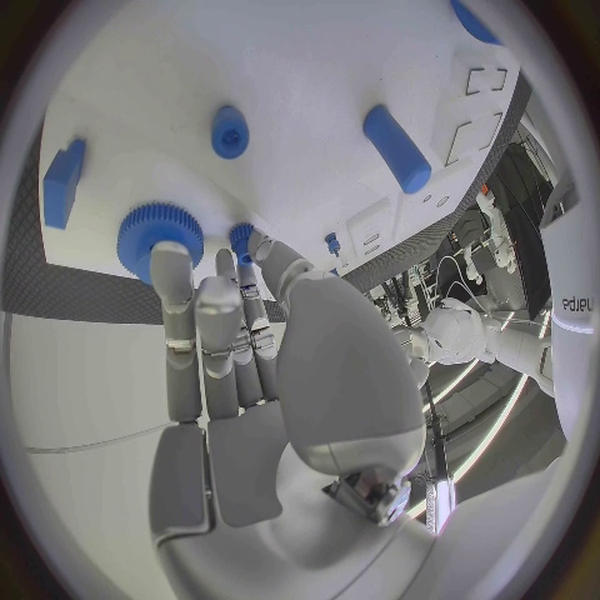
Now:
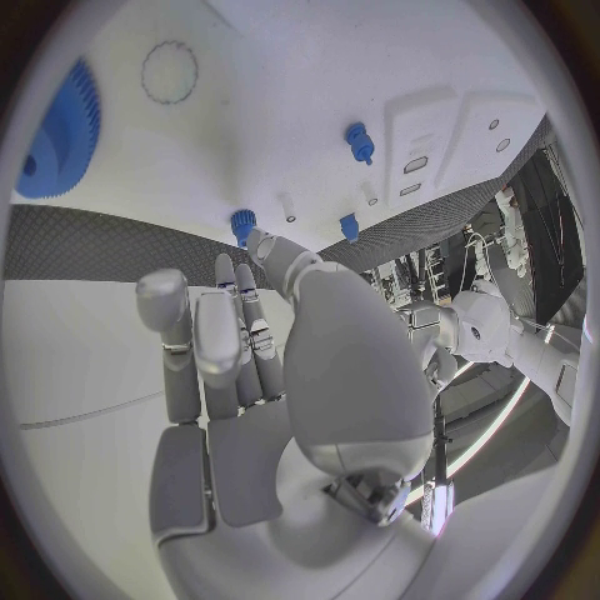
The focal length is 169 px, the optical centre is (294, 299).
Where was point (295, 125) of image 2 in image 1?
[297, 243]
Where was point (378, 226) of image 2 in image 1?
[356, 270]
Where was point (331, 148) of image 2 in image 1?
[317, 246]
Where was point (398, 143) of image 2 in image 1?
[356, 234]
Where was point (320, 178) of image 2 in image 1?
[311, 259]
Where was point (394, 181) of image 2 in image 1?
[359, 249]
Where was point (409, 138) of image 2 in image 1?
[363, 230]
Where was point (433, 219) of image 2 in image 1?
[403, 253]
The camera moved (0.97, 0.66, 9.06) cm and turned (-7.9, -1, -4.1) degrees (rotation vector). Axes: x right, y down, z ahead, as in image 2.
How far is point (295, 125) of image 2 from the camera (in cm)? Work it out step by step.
Same point in image 1: (297, 243)
Lens distortion: too large to triangulate
Depth ≈ 7.4 cm
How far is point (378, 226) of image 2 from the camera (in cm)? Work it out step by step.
Same point in image 1: (356, 270)
Lens distortion: too large to triangulate
Depth ≈ 24.6 cm
